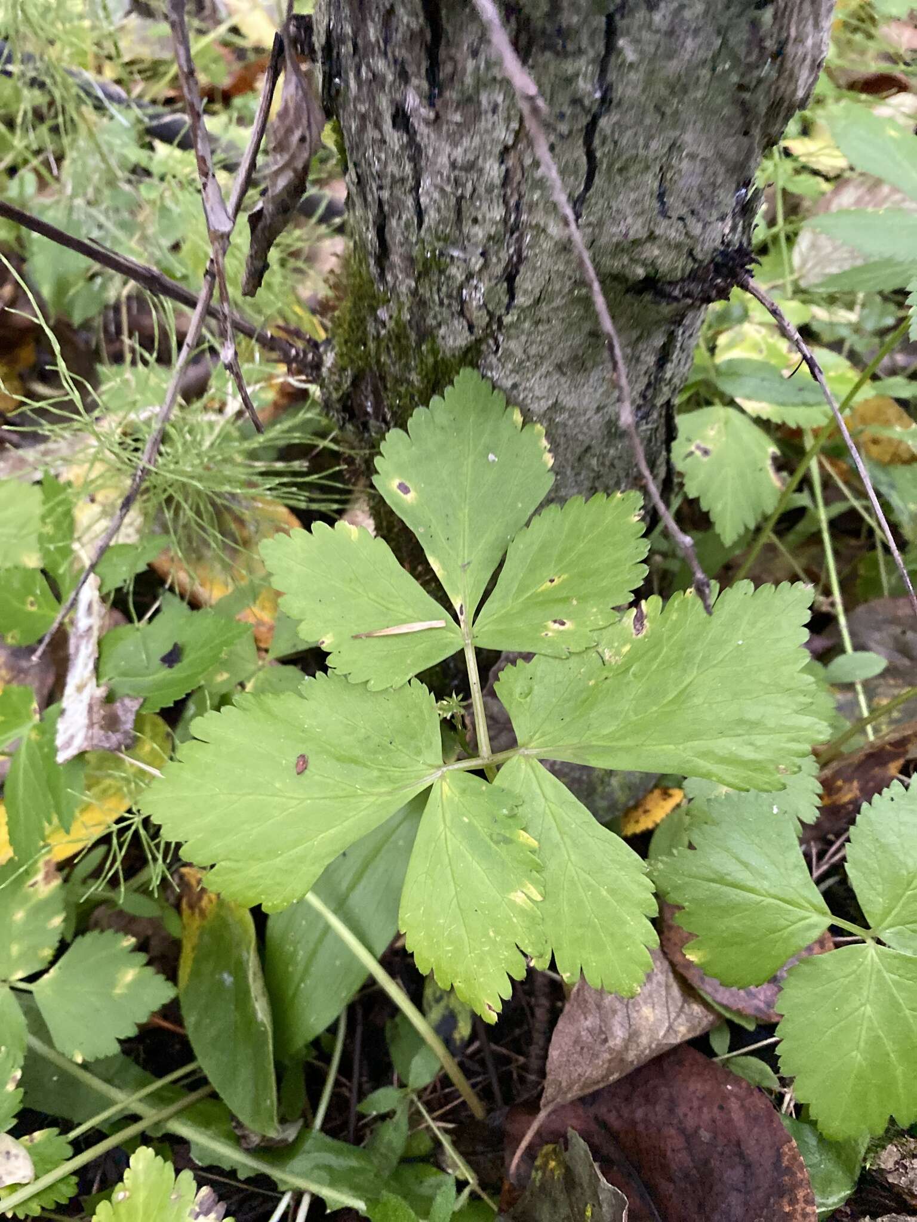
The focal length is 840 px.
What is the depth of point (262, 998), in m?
0.262
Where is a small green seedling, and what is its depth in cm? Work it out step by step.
Pixel: (554, 707)
Endpoints: (187, 849), (803, 586)
Size in the image = √((803 − 187)² + (849 − 586)²) = 670 px
Actual size ≈ 16.6 cm
Distance = focal length × actual size ÷ size in the image = 840 × 16.6 ÷ 670 = 20.8 cm
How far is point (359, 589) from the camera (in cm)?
22.2
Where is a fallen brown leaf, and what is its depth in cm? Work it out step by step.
Pixel: (620, 1031)
Endpoints: (545, 1074), (692, 991)
Size in the image = √((692 − 545)² + (1074 − 991)²) = 169 px
Actual size ≈ 4.9 cm
Distance = focal length × actual size ÷ size in the image = 840 × 4.9 ÷ 169 = 24.4 cm
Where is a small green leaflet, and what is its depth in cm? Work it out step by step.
Pixel: (680, 692)
Endpoints: (511, 714), (809, 677)
Size in the image = √((809 − 511)² + (714 − 677)²) = 300 px
Actual size ≈ 7.3 cm
Distance = focal length × actual size ÷ size in the image = 840 × 7.3 ÷ 300 = 20.4 cm
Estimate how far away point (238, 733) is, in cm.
20.7
